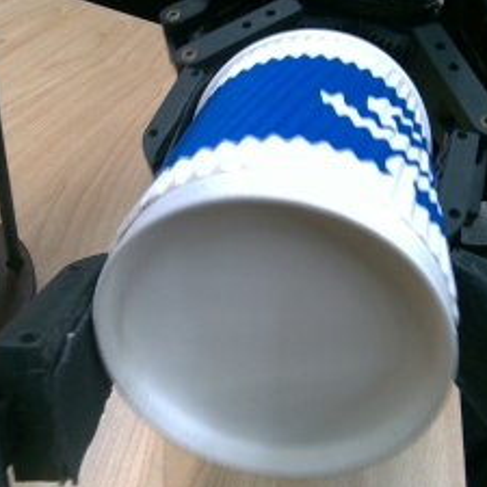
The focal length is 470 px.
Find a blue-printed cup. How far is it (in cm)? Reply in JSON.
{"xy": [275, 314], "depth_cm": 7.2}
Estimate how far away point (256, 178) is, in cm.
6.4
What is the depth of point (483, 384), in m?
0.08
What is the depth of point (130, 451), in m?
0.20
